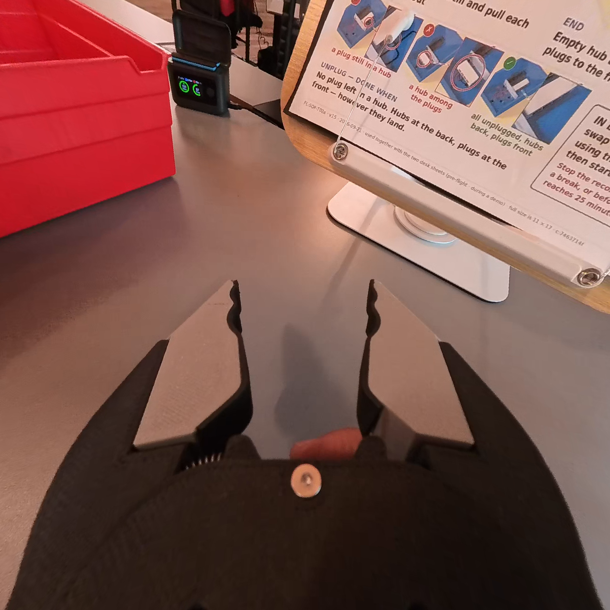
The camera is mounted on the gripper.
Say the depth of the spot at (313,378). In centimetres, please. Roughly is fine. 19
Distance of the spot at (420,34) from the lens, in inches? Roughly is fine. 7
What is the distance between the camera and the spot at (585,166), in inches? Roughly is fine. 7
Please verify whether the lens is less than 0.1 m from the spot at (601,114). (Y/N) N.
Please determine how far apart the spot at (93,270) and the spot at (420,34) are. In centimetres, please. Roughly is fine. 29
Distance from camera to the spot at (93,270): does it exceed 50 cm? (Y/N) N.
